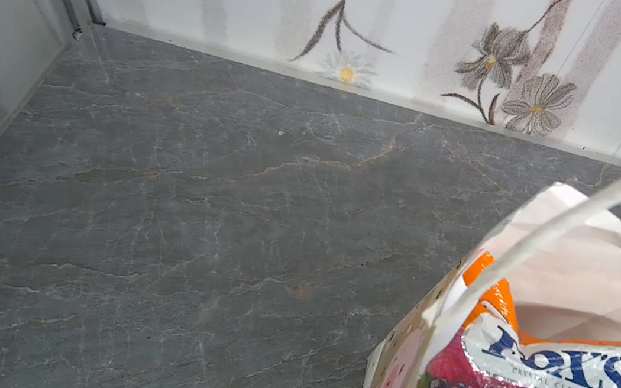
**depth of the point at 295,102
[inches] Tell me briefly.**
Close to 20.2 inches.

**The point at 192,175 closer than 24 inches to the lens? (yes/no)**
yes

**what's the real distance the point at 398,121 to the point at 188,234
[inches] Tell me briefly.**
Best guess: 11.1 inches.

